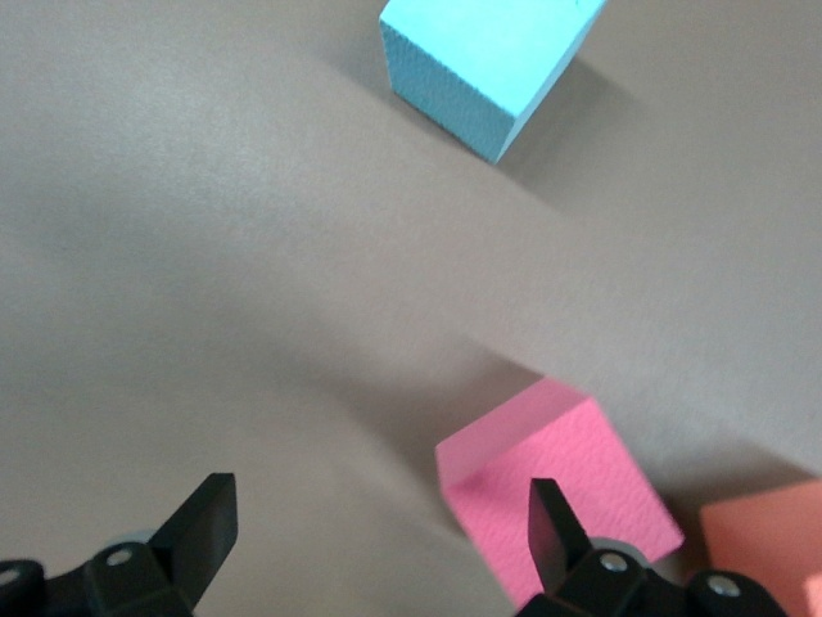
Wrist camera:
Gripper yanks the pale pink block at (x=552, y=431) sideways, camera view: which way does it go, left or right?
left
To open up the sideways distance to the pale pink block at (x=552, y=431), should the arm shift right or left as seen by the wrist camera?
left
